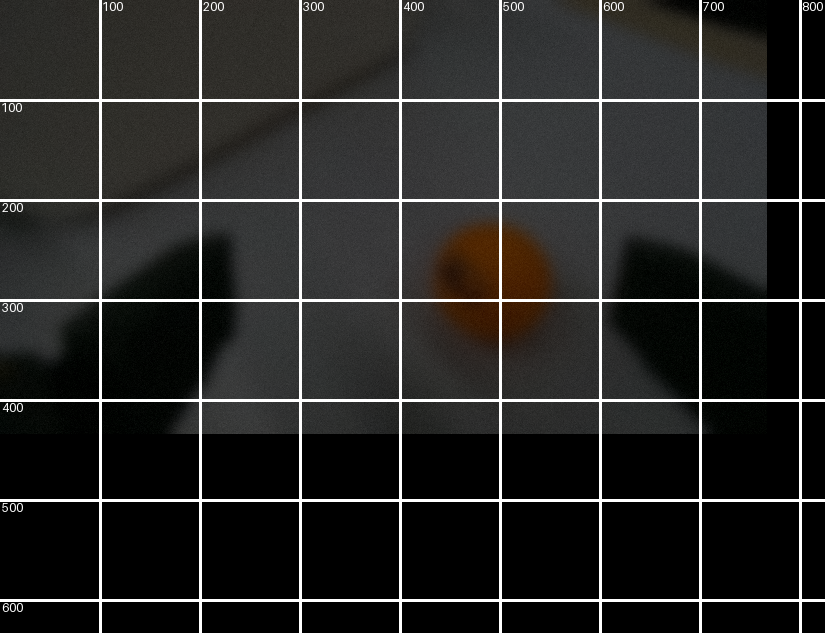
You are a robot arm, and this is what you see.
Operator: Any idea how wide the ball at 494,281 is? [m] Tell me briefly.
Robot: Probably around 0.04 m.
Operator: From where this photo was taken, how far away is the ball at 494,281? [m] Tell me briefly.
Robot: Close to 0.12 m.
